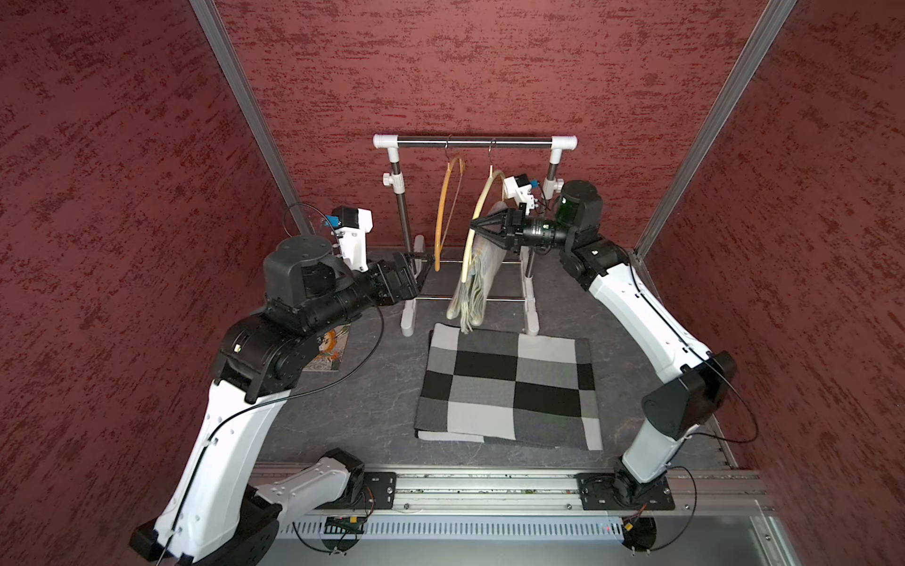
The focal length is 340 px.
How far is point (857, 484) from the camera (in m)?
0.585
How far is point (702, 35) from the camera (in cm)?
76.3
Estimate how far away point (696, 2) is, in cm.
71.6
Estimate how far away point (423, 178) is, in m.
1.051
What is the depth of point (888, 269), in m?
0.542
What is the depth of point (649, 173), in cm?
103.3
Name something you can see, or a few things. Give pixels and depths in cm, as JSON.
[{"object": "grey black checkered scarf", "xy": [536, 389], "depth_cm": 89.8}]
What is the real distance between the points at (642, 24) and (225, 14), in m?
0.906
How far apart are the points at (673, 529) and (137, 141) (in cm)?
126.6
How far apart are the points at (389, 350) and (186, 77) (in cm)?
76.2
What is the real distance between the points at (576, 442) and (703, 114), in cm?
90.4
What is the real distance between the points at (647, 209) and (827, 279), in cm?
55.7
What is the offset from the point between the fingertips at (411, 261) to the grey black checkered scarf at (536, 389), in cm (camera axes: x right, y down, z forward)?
27.6, 31.9, 33.8
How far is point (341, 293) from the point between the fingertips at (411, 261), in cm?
15.0
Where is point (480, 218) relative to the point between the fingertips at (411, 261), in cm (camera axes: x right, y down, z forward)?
11.8, -8.8, 9.5
